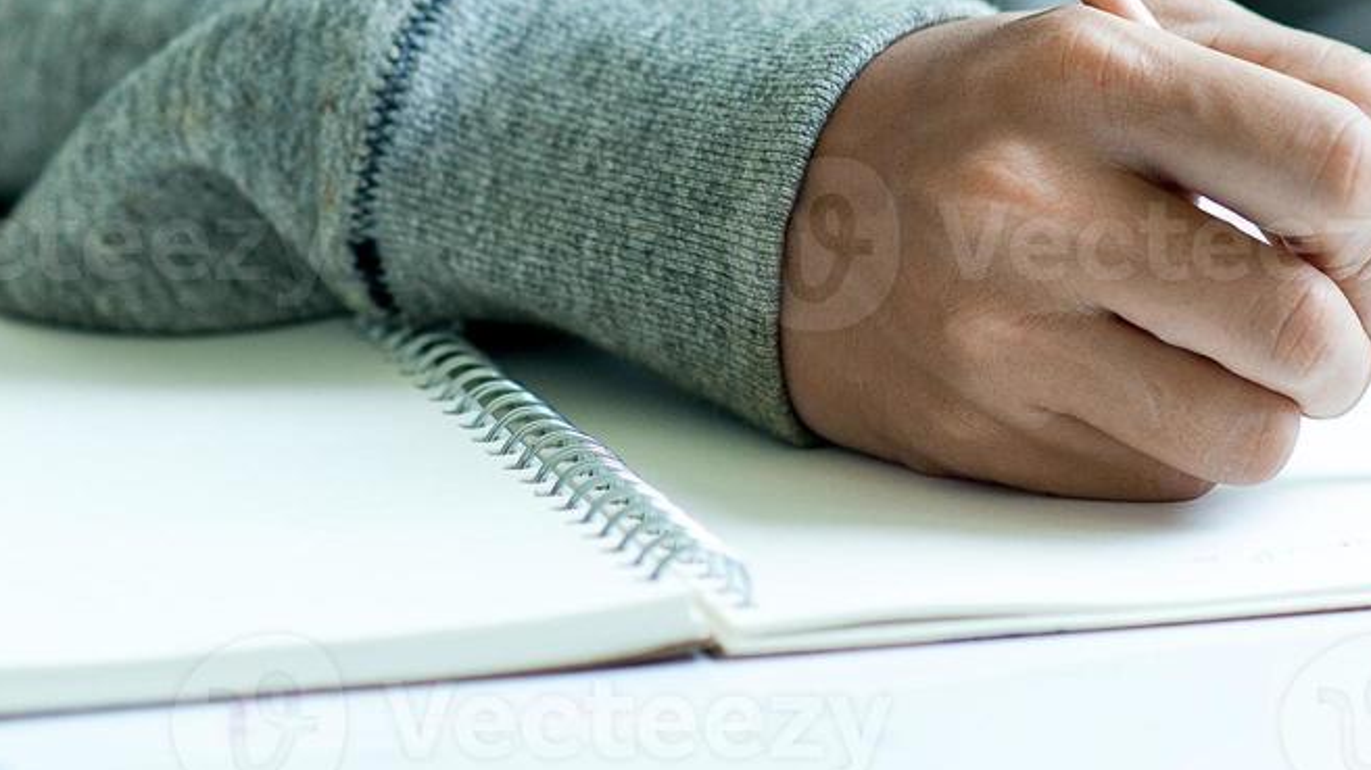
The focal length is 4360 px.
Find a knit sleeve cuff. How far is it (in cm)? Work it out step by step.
Pixel: (612, 142)
Endpoints: (347, 205), (981, 9)
Size in the image = √((981 - 347)² + (205 - 9)²) = 664 px
Actual size ≈ 10.7 cm
Depth = focal length × actual size / size in the image = 4360 × 10.7 / 664 = 70.3 cm
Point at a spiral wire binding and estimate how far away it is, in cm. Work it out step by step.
Pixel: (562, 460)
Endpoints: (368, 322), (750, 602)
Size in the image = √((750 - 368)² + (602 - 322)²) = 474 px
Actual size ≈ 7.3 cm
Depth = focal length × actual size / size in the image = 4360 × 7.3 / 474 = 67.1 cm
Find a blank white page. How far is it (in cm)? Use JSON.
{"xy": [1244, 543], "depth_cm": 64.6}
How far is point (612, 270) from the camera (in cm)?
69.5
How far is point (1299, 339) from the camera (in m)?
0.645
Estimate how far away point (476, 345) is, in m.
0.739
